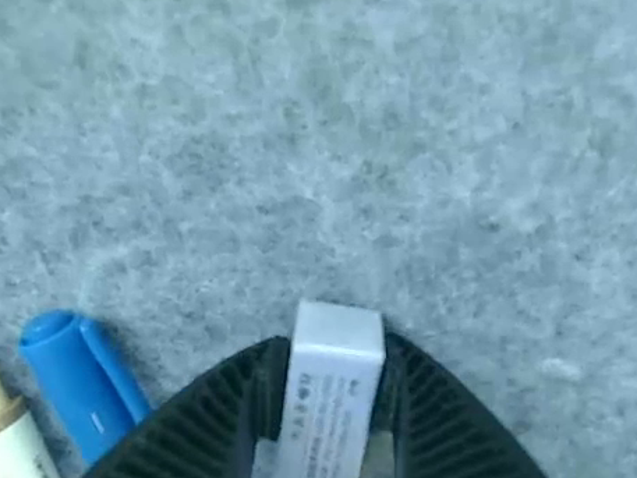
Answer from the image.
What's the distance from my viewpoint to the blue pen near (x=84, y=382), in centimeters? 11.6 centimeters
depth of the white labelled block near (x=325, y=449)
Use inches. 4.3 inches
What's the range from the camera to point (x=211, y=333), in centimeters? 12.1 centimeters
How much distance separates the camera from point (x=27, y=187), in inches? 4.5 inches
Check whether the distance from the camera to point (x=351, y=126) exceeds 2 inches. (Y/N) Y
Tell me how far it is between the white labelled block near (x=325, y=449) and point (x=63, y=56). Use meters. 0.079 meters
